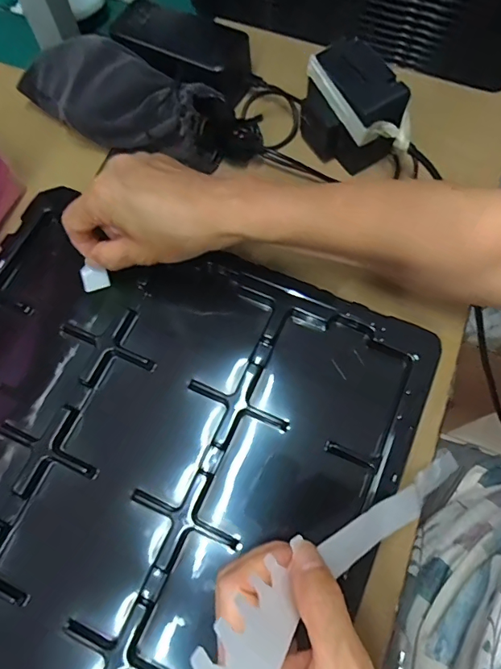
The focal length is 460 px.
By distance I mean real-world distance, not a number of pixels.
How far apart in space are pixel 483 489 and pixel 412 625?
5.68 inches

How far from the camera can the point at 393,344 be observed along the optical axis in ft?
1.095

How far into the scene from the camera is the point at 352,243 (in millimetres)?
303

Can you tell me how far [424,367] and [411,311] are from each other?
0.060m

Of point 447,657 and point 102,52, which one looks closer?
point 447,657

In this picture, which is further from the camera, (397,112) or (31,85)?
(31,85)

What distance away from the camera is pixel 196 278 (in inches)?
14.76

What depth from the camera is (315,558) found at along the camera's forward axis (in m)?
0.228

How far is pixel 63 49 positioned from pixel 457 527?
1.750ft

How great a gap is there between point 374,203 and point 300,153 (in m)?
0.157

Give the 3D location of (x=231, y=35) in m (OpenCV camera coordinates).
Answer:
(-0.017, -0.274, 0.424)

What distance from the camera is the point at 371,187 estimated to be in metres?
0.303

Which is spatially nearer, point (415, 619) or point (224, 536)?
point (224, 536)

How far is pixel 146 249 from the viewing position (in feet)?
1.049

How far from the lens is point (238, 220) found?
29.9 cm

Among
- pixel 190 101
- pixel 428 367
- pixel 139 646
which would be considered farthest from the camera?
pixel 190 101

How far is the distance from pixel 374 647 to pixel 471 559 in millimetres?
104

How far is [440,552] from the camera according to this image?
14.49 inches

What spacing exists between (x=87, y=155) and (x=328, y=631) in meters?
0.421

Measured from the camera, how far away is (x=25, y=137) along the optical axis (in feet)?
1.450

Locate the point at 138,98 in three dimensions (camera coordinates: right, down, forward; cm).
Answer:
(-9.5, -19.8, 38.9)

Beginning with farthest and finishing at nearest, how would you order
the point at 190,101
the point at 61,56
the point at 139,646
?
1. the point at 61,56
2. the point at 190,101
3. the point at 139,646

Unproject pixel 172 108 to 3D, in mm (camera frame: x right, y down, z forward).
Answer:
(-65, -188, 385)
